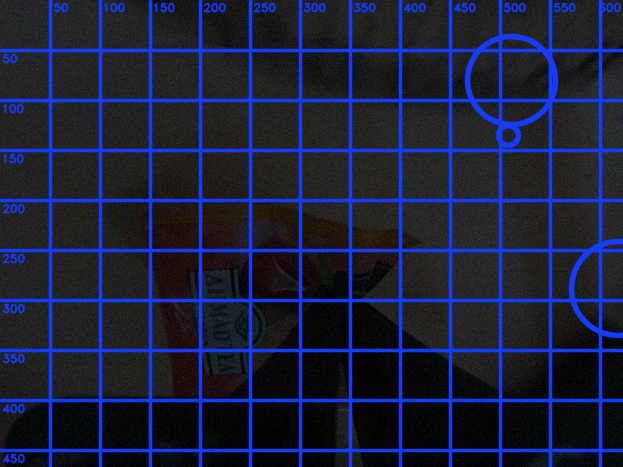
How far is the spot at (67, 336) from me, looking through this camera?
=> 5.0in.
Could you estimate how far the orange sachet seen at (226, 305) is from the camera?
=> 4.3in.
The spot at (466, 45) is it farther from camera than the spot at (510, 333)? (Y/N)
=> N.
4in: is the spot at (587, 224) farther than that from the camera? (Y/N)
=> Y.
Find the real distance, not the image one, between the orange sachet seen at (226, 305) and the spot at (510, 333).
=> 6.5in.
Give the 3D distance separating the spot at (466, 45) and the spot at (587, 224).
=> 4.8in.
